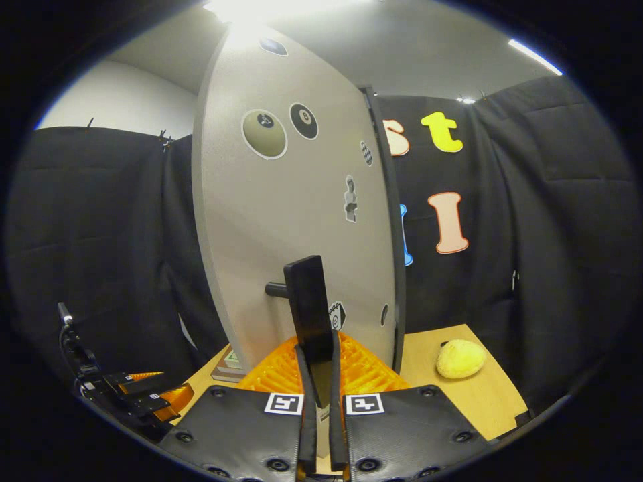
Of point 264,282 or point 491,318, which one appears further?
point 491,318

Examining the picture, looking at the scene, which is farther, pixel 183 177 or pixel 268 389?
pixel 183 177

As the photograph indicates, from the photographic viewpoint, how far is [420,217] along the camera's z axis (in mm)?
617

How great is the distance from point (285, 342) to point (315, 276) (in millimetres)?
55

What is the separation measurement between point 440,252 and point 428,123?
1.708ft

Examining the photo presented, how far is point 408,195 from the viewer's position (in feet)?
2.023

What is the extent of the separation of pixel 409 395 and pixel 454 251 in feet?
2.243

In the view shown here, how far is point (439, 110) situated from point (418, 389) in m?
0.918

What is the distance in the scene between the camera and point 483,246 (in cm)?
58.4

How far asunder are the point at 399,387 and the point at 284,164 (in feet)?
0.535

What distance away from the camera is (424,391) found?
0.203ft

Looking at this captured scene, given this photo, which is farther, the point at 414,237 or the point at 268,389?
the point at 414,237

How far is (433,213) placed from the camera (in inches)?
24.03

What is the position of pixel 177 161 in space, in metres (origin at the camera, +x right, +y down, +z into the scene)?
(-0.487, -0.312, 0.559)

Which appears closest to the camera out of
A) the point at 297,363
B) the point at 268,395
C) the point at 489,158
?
the point at 268,395

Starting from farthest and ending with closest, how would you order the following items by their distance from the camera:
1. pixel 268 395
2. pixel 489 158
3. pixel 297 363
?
pixel 489 158, pixel 297 363, pixel 268 395

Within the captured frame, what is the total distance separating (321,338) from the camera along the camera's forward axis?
0.122 m

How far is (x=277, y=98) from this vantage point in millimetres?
128

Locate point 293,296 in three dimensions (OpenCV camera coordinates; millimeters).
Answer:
(-15, 34, 110)

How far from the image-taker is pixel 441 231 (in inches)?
24.08

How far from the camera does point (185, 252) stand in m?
0.573

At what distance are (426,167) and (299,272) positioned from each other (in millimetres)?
678

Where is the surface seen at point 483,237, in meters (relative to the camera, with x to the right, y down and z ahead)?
(0.558, -0.019, 0.581)
